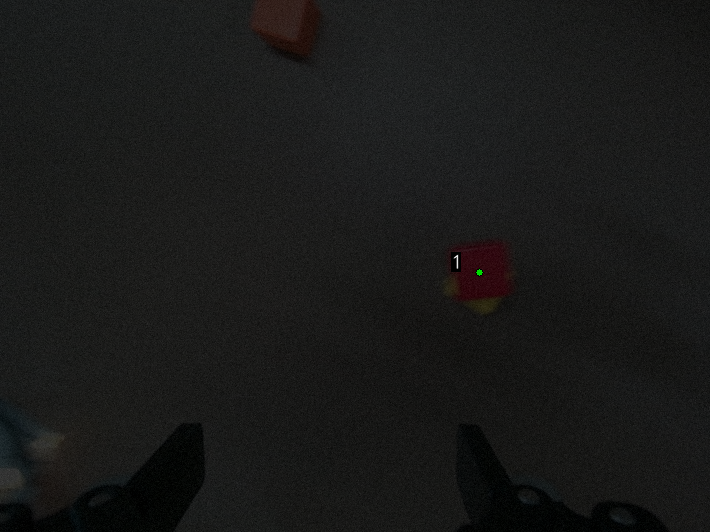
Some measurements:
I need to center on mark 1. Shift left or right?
right
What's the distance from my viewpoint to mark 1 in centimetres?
39 cm
